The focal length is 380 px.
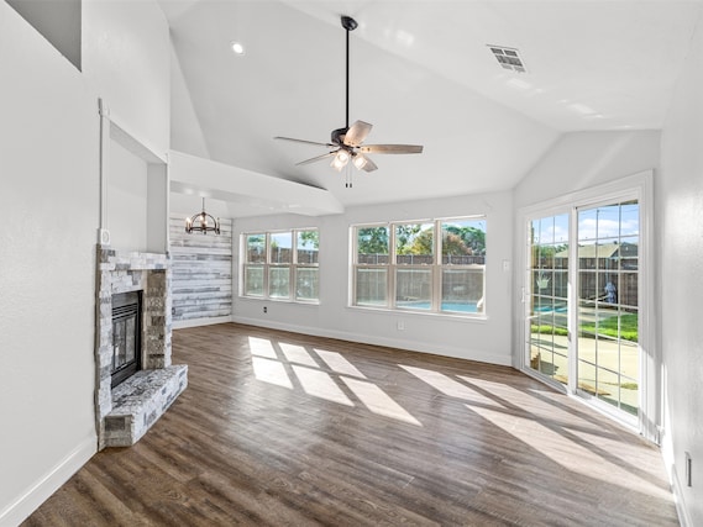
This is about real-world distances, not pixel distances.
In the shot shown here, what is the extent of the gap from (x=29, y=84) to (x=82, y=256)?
3.66 ft

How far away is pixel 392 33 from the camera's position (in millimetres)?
3283

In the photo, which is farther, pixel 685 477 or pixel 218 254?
pixel 218 254

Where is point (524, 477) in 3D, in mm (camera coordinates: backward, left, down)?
(-2626, -1180, 1458)

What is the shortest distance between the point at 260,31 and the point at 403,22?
2.04 meters

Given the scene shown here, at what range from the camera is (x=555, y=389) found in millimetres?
4374

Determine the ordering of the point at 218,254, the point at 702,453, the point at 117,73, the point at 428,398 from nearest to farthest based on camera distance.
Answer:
1. the point at 702,453
2. the point at 117,73
3. the point at 428,398
4. the point at 218,254

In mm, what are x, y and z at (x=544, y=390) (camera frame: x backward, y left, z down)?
(-4365, -2183, 1443)

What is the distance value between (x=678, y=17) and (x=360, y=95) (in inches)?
125

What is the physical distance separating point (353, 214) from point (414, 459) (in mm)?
4850

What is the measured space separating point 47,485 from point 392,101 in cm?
451

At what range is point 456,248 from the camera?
6.06 metres

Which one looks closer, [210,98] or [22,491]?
[22,491]

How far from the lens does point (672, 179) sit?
2505mm

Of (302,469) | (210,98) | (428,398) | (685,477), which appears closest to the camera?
(685,477)

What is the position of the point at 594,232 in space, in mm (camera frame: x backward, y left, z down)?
(-3867, -2440, -308)

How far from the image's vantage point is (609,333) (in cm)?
365

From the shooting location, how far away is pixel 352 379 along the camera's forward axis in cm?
473

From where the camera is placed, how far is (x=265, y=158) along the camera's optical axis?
643 centimetres

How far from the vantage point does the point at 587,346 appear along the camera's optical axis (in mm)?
3931

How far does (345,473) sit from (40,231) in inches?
98.1

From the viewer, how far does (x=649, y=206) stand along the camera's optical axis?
3147 mm

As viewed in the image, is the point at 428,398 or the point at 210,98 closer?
the point at 428,398
